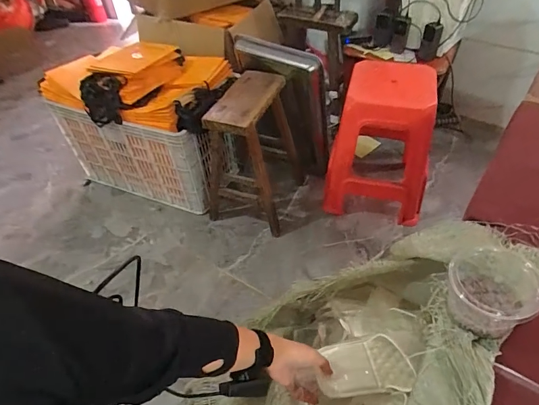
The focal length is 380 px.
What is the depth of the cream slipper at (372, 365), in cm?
66.2
